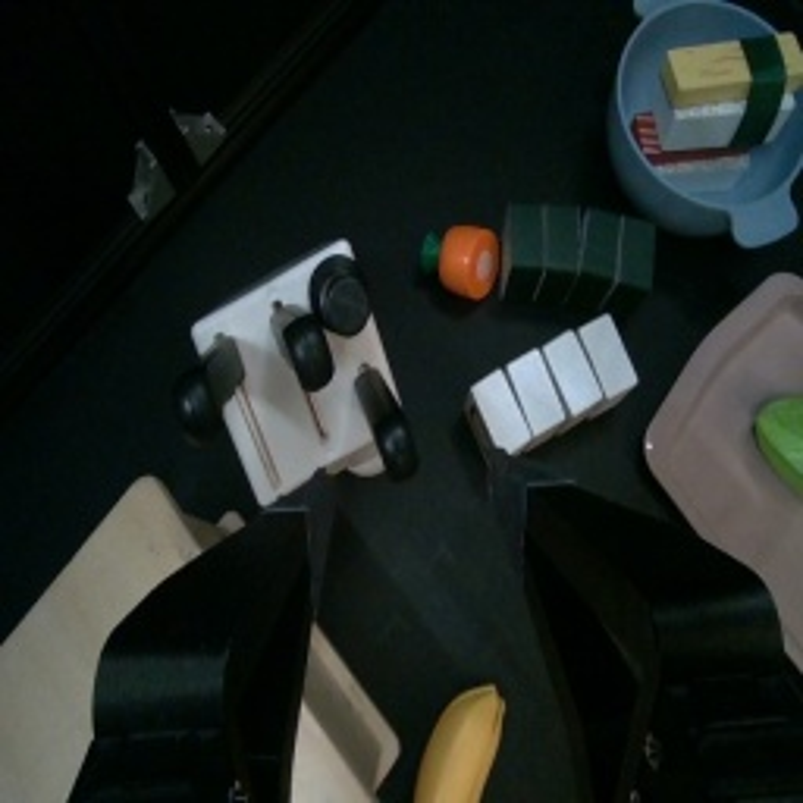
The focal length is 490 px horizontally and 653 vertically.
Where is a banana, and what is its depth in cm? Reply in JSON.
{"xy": [465, 748], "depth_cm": 25.1}
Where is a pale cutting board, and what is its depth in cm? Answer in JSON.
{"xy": [76, 641], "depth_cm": 18.9}
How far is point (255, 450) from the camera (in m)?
0.201
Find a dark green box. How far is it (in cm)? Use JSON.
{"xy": [578, 249], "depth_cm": 30.3}
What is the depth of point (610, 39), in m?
0.370
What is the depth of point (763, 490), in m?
0.296
